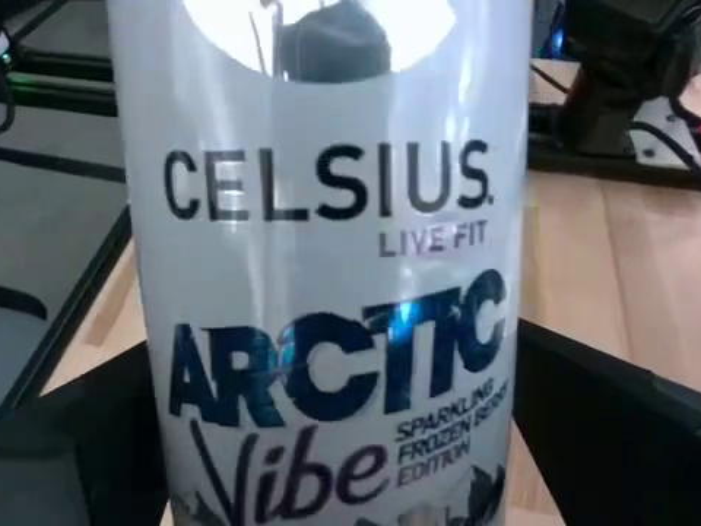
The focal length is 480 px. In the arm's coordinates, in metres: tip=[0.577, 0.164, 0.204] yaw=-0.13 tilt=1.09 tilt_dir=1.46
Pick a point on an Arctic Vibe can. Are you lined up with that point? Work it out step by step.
Arctic Vibe can: at (323, 116)
Going straight down, the gripper lands at: (361, 340)
Offset right in the picture ≈ -0.007 m
Offset up in the picture ≈ -0.010 m (measured parallel to the ground, though from here the point appears above the landing spot)
Picture right, in the arm's axes = (cos(yaw), sin(yaw)) = (cos(-0.13), sin(-0.13)) = (0.992, -0.130)
Picture up, in the arm's axes = (-sin(yaw), cos(yaw)) = (0.130, 0.992)
Move = offset right · picture right + offset up · picture up = -0.007 · (0.992, -0.130) + (-0.010) · (0.130, 0.992) = (-0.008, -0.009) m
Target = tip + move = (0.577, 0.164) + (-0.008, -0.009) = (0.569, 0.155) m
Length of the move = √((-0.008)² + (-0.009)²) = 0.012 m
Lined up (within 0.02 m)? 0.012 < 0.02, so yes
